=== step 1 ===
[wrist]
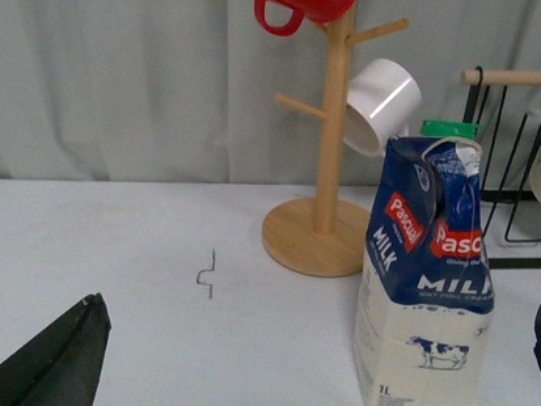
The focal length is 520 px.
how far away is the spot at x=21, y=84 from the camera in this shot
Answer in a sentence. In camera coordinates, the spot at x=21, y=84 has a depth of 53.0 centimetres.
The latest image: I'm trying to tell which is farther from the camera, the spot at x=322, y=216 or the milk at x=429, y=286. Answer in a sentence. Of the spot at x=322, y=216 and the milk at x=429, y=286, the one with the larger depth is the spot at x=322, y=216.
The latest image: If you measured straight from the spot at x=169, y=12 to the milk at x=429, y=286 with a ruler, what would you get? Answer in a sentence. A straight line from the spot at x=169, y=12 to the milk at x=429, y=286 would be 34.8 centimetres long.
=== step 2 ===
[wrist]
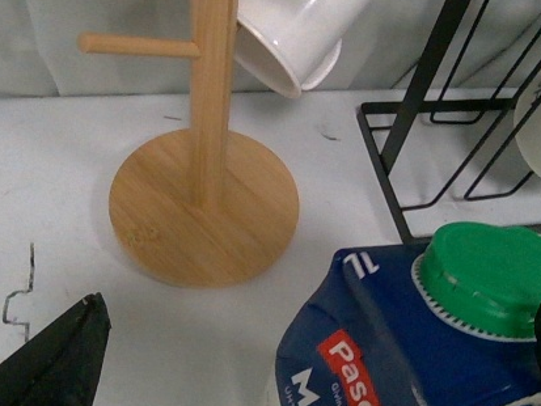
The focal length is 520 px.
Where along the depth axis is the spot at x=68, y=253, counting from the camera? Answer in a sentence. From the look of it, the spot at x=68, y=253 is 32.3 centimetres from the camera.
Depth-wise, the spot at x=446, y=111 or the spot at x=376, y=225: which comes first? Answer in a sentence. Of the spot at x=446, y=111 and the spot at x=376, y=225, the camera is closer to the spot at x=376, y=225.
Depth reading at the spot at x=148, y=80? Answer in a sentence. Along the camera's viewing axis, the spot at x=148, y=80 is 38.8 centimetres out.
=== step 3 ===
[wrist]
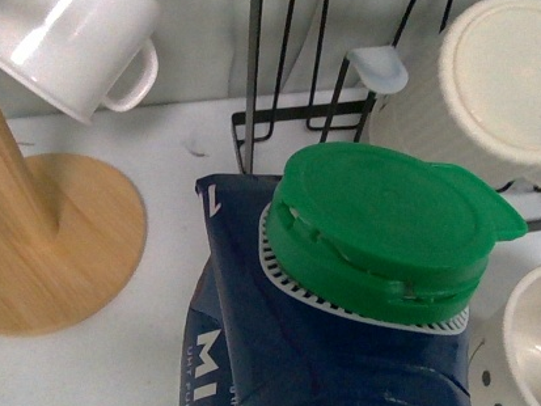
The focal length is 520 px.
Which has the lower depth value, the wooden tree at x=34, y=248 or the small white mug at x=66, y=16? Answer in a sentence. In the depth comparison of the wooden tree at x=34, y=248 and the small white mug at x=66, y=16, the closer one is the small white mug.
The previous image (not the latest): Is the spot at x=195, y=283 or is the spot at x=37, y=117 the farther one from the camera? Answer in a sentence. Comparing the spot at x=37, y=117 and the spot at x=195, y=283, the more distant object is the spot at x=37, y=117.
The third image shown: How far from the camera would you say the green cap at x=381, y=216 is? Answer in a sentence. Looking through the camera, the green cap at x=381, y=216 is about 7.1 centimetres away.
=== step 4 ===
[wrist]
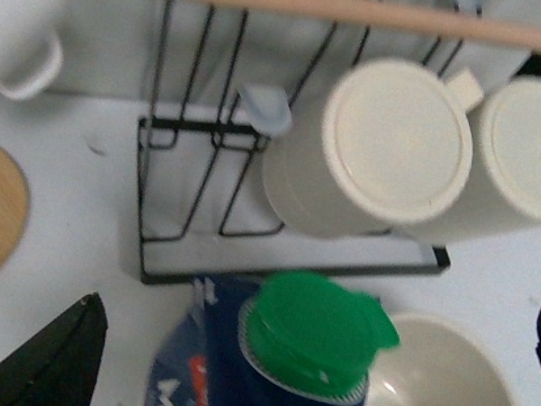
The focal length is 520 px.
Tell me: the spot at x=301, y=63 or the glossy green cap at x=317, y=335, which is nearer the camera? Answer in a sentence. Comparing the spot at x=301, y=63 and the glossy green cap at x=317, y=335, the smaller distance from the camera belongs to the glossy green cap at x=317, y=335.
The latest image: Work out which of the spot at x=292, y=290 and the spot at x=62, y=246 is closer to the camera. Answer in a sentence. Between the spot at x=292, y=290 and the spot at x=62, y=246, the one that comes first in depth is the spot at x=292, y=290.
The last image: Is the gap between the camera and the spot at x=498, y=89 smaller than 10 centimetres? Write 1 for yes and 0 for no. 0
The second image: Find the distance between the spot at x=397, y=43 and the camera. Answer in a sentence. The photo places the spot at x=397, y=43 at a depth of 38.8 centimetres.
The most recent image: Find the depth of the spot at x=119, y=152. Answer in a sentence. From the lens, the spot at x=119, y=152 is about 37.0 centimetres away.
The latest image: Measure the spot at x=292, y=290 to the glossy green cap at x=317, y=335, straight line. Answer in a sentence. In the real scene, the spot at x=292, y=290 and the glossy green cap at x=317, y=335 are separated by 1.3 centimetres, point to point.
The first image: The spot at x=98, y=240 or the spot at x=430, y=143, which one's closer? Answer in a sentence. The nearer to the camera, of the spot at x=430, y=143 and the spot at x=98, y=240, is the spot at x=430, y=143.
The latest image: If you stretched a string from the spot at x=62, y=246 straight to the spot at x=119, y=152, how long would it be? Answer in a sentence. Measured in 3D, the distance from the spot at x=62, y=246 to the spot at x=119, y=152 is 8.3 centimetres.
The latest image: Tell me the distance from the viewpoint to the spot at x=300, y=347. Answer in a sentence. The spot at x=300, y=347 lies at roughly 11.2 centimetres from the camera.
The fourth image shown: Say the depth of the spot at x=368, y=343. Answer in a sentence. The spot at x=368, y=343 sits 11.9 centimetres from the camera.
